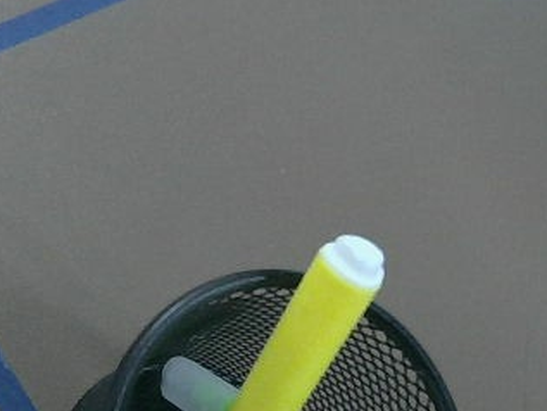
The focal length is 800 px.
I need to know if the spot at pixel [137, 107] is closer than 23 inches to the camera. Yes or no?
yes
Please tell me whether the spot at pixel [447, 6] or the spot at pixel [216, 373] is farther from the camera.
spot at pixel [447, 6]
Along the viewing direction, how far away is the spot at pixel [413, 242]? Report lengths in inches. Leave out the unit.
13.0
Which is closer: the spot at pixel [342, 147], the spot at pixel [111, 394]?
spot at pixel [111, 394]
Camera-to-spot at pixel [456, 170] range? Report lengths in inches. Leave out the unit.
13.9
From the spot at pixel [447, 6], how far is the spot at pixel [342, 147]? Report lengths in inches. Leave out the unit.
4.0
